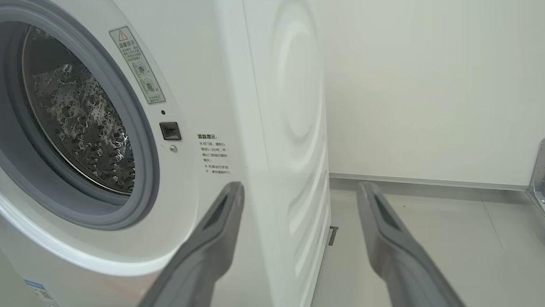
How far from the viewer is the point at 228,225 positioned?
0.288 feet

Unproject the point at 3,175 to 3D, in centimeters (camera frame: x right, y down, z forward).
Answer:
(-43.9, 3.5, 48.1)

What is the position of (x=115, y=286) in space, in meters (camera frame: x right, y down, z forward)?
(-0.267, 0.224, 0.482)

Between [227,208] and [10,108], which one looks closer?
[227,208]

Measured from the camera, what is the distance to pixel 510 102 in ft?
2.317

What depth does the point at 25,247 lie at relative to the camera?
0.522 metres

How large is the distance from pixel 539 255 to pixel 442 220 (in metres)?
0.240

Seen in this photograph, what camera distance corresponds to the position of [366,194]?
0.357 feet

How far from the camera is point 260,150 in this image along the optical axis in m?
0.333

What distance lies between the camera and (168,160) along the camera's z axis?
354 mm

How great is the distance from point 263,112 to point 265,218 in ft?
0.407

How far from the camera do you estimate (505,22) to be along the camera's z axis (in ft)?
2.123

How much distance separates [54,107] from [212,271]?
0.617 m

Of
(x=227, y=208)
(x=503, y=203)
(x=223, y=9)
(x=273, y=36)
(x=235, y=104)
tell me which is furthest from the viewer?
(x=503, y=203)

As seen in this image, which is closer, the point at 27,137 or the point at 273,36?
the point at 273,36

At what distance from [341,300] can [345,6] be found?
70.5cm

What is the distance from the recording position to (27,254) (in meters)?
0.534

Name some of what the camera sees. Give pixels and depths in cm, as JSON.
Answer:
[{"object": "white partition panel", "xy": [442, 69], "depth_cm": 73.1}]
